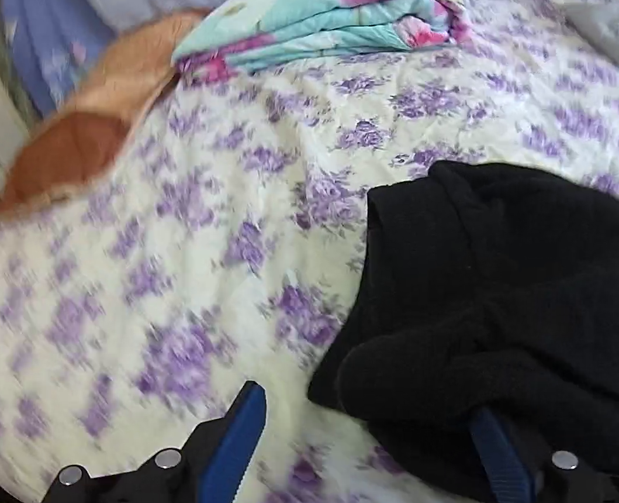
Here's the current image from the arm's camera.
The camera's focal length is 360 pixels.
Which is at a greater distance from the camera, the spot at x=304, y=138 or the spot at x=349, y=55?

spot at x=349, y=55

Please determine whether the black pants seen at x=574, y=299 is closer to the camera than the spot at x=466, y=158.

yes

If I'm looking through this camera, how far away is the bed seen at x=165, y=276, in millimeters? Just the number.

248

